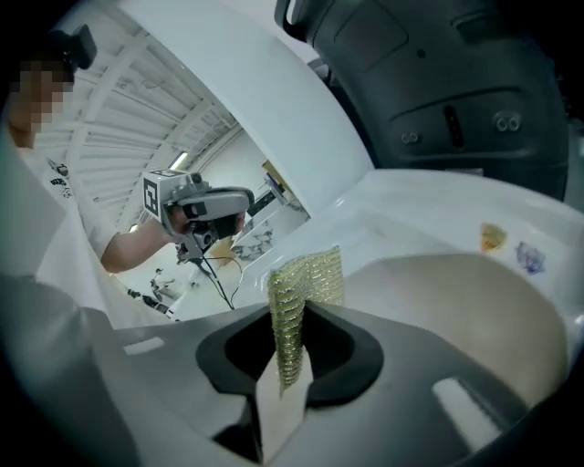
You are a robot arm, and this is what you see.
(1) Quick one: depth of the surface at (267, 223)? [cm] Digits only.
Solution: 69.2
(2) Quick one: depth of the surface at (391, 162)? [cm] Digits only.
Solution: 34.5
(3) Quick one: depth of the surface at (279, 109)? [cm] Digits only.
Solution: 28.5
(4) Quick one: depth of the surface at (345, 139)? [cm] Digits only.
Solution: 33.2
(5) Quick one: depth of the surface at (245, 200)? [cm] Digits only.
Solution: 16.8
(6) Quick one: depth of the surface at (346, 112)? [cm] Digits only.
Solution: 33.2
